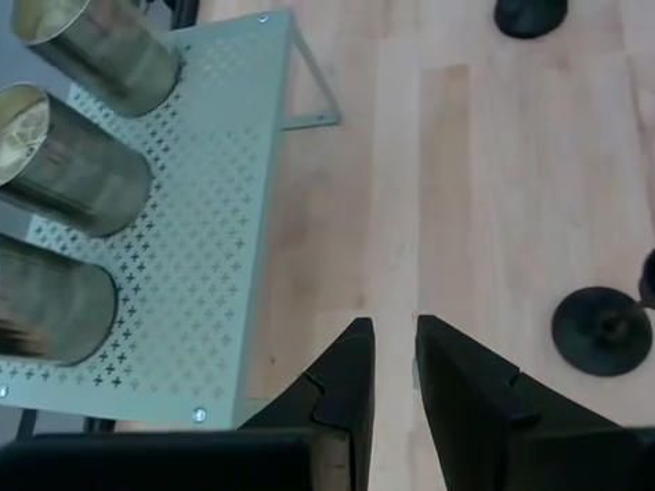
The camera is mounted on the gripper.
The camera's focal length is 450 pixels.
What's the z-distance of the metal tin at pixel x=33, y=313 from the camera? (Unit: centimetres) Number only. -> 25.9
Sideways move to line up with the metal tin at pixel x=33, y=313, please. (Unit: centimetres) Number only. Count right as positive. -> -19.5
